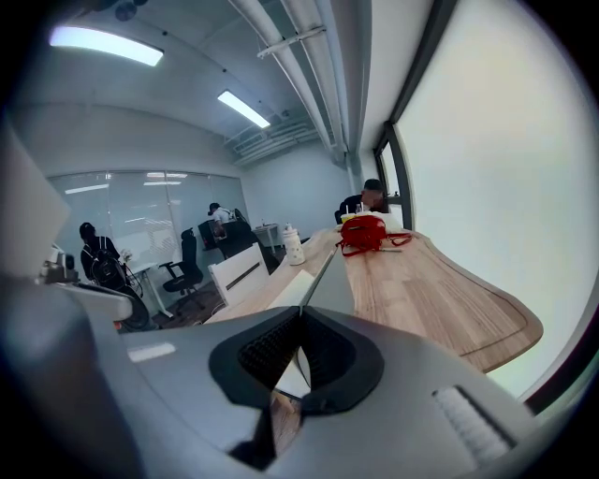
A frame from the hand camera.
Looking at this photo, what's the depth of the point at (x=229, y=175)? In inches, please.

137.7

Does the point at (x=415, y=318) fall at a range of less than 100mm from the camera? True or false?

False

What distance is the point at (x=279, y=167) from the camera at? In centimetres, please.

365.6

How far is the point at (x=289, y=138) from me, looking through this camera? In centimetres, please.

299.5

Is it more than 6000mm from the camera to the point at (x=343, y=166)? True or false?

False

